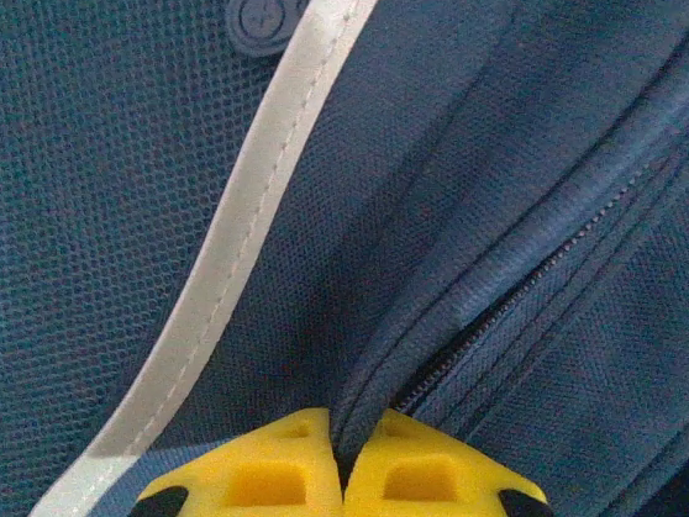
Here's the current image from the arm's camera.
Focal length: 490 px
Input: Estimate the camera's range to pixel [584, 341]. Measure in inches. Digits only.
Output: 4.2
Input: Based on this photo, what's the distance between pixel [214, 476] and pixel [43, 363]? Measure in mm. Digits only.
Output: 47
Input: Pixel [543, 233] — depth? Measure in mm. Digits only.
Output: 78
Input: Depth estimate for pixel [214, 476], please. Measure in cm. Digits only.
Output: 6.6
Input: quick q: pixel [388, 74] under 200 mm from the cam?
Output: yes
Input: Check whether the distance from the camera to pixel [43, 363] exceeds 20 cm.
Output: no
